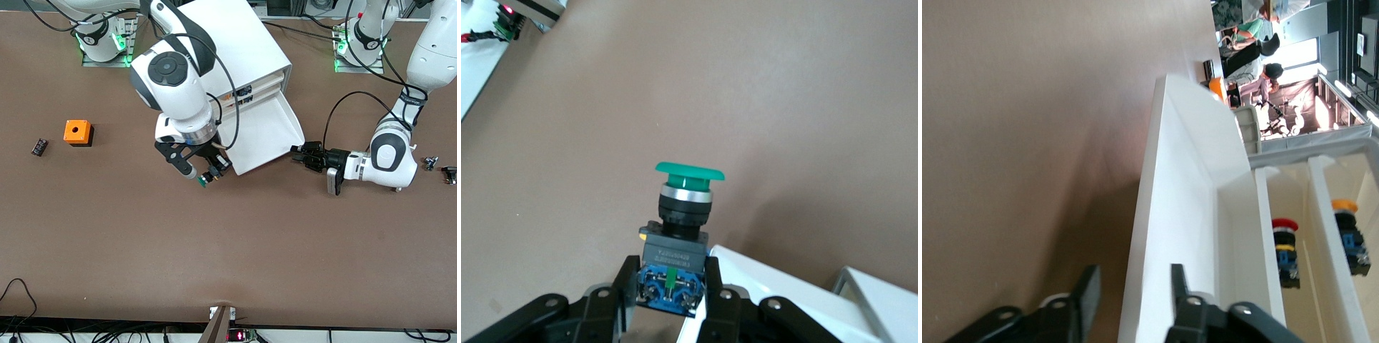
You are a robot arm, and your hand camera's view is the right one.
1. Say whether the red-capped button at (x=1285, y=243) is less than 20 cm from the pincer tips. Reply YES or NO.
NO
